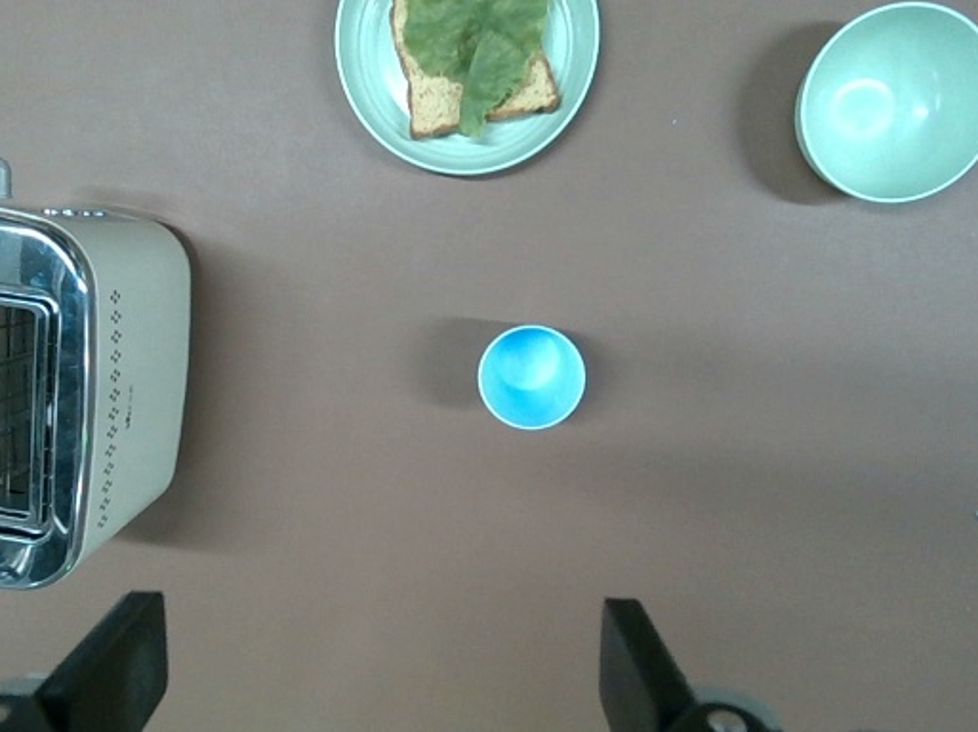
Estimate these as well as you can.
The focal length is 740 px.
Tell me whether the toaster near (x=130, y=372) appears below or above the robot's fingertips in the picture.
Above.

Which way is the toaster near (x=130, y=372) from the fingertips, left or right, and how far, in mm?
Left by 200 millimetres.

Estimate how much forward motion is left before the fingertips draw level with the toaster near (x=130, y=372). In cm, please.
Approx. 35.4 centimetres.

